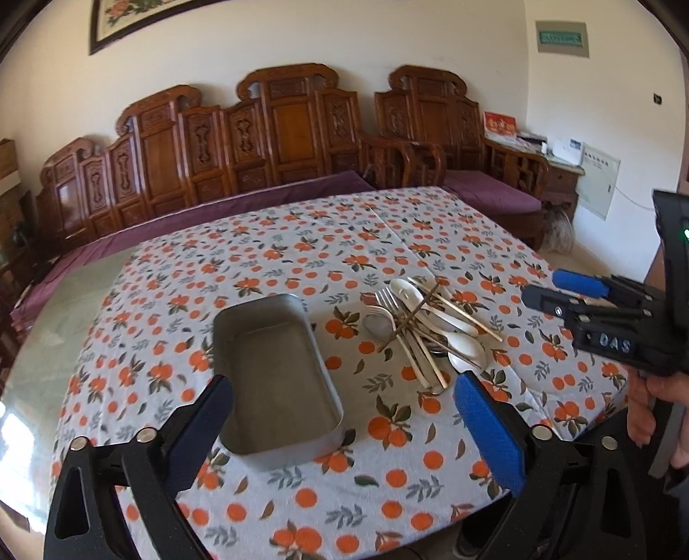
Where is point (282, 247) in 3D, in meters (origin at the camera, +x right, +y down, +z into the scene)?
(-0.133, -0.070, 0.587)

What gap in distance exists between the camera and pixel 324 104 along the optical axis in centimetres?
123.6

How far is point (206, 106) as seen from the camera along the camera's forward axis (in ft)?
3.581

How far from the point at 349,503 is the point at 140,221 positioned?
1595 millimetres

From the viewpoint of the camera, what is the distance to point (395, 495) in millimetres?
204

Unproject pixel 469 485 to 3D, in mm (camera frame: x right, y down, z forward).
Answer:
(125, 202, 201)

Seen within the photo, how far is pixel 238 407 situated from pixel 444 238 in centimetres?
52.5

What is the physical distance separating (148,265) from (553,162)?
6.459 ft

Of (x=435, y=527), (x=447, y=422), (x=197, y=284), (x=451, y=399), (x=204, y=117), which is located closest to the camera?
(x=435, y=527)

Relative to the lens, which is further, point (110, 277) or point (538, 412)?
point (110, 277)

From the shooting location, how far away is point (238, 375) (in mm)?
326

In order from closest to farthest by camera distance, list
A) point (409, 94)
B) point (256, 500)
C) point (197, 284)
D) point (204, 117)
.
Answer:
1. point (256, 500)
2. point (197, 284)
3. point (204, 117)
4. point (409, 94)

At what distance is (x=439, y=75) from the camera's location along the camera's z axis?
1.262 metres

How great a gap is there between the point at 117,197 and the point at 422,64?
1898 mm

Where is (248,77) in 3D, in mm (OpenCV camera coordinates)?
(-475, -1028, 1075)

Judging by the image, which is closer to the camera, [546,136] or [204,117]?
[204,117]

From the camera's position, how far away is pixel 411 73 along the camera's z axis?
4.051ft

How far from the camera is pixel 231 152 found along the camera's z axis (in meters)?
1.222

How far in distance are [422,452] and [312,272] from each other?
353 mm

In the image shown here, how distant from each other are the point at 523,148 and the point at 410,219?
134.1 cm

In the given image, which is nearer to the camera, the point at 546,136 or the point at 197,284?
the point at 197,284

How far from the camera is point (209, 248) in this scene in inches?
24.08

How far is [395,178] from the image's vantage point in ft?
3.434
